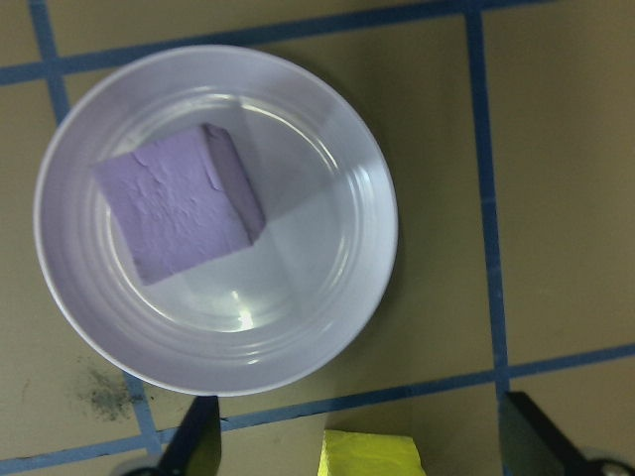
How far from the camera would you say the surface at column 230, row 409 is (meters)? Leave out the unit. 0.307
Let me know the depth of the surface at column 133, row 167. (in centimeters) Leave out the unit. 21.0
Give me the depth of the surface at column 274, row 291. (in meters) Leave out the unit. 0.286
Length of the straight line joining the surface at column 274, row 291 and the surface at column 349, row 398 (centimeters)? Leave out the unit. 9.3
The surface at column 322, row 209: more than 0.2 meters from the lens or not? Yes
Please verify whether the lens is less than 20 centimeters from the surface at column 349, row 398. No
